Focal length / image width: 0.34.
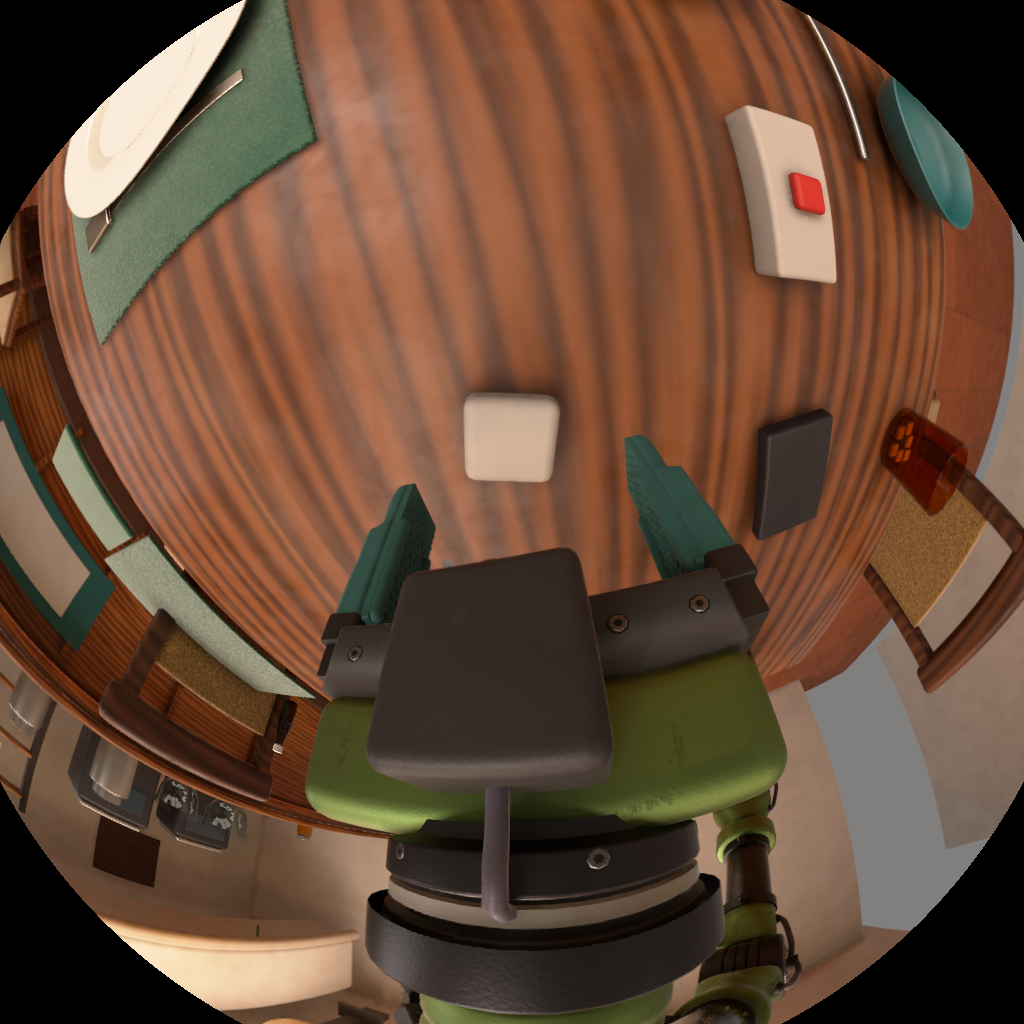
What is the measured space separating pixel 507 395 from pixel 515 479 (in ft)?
0.186

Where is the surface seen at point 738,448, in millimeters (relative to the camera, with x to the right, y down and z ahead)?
(183, -51, 238)

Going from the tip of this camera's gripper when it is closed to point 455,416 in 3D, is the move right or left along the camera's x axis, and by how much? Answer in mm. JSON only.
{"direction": "left", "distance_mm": 43}

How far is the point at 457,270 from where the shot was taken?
16.7 cm

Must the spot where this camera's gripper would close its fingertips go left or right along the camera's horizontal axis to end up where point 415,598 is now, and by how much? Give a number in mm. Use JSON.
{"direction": "left", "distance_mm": 21}

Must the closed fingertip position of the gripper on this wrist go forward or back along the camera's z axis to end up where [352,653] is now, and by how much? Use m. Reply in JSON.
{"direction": "back", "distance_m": 0.084}

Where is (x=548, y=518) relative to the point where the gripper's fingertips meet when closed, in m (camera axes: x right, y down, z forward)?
(0.024, 0.018, 0.122)

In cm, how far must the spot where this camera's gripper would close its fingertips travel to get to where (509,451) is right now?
6.6

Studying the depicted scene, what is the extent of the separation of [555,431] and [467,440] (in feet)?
0.182

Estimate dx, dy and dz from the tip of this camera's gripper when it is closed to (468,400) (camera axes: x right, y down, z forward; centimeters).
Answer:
(-3.1, -5.5, 4.5)

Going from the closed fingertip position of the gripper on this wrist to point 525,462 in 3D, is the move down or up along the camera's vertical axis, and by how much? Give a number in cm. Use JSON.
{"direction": "up", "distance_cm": 2.0}

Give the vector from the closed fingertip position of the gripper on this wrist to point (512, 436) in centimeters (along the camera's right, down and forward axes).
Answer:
(-0.5, -3.4, 5.4)

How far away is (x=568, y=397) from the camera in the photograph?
8.59 inches

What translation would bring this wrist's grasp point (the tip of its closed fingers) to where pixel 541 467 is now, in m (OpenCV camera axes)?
(0.014, -0.017, 0.068)

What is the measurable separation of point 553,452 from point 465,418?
60mm

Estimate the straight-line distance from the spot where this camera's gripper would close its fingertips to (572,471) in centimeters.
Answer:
10.5

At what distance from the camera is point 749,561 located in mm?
75

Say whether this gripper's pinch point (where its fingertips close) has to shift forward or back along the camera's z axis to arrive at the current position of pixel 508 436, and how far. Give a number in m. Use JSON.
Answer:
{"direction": "forward", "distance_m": 0.054}

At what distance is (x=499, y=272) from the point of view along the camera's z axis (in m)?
0.169

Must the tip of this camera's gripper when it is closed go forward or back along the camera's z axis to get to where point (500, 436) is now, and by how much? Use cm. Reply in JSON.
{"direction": "forward", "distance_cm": 5.4}
